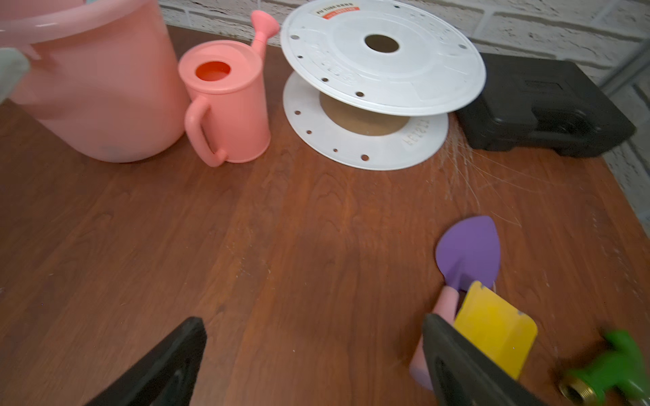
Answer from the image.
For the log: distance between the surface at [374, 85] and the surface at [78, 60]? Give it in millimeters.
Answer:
308
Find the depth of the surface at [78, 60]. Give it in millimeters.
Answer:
206
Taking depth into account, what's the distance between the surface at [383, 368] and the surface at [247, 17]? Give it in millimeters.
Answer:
626
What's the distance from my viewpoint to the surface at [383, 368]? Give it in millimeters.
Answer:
233
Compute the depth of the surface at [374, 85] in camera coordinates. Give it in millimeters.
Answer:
299
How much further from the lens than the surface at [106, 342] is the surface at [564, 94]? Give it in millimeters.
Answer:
147
